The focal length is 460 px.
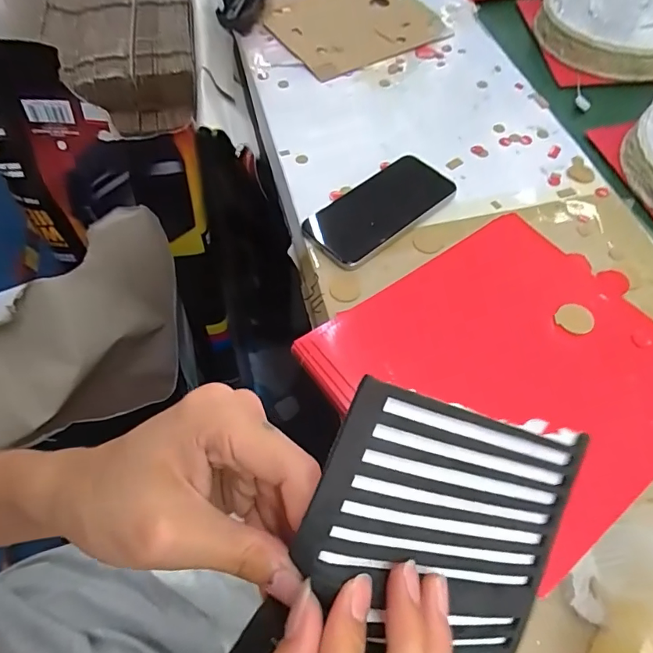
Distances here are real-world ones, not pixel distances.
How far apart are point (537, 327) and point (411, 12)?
0.563 m

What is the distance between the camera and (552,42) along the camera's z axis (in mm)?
631

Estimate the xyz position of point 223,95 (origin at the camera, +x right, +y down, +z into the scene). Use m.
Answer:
(-0.134, -0.305, 0.663)

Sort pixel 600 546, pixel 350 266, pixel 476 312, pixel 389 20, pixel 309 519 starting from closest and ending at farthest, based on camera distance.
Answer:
1. pixel 309 519
2. pixel 600 546
3. pixel 476 312
4. pixel 350 266
5. pixel 389 20

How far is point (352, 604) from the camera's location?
14.5 cm

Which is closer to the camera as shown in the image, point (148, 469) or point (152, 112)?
point (148, 469)

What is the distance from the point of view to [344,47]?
652 mm

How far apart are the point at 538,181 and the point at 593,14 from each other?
289 mm

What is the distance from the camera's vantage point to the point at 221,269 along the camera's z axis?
1203 mm

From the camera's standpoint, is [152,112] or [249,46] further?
[249,46]

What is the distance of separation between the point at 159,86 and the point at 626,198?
0.560 meters

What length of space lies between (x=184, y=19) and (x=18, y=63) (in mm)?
282

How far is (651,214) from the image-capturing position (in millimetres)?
481

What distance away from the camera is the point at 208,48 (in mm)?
715

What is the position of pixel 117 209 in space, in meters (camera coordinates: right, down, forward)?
(-0.255, -0.140, 0.606)

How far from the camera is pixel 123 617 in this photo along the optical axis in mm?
394

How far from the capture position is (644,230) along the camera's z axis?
1.526ft

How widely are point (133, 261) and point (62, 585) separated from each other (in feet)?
1.371

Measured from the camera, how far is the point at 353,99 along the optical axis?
638 mm

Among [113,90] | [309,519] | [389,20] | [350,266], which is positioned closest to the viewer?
[309,519]

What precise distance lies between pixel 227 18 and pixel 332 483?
728 millimetres

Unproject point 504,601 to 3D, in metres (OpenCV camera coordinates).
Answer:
(0.078, 0.121, 0.183)
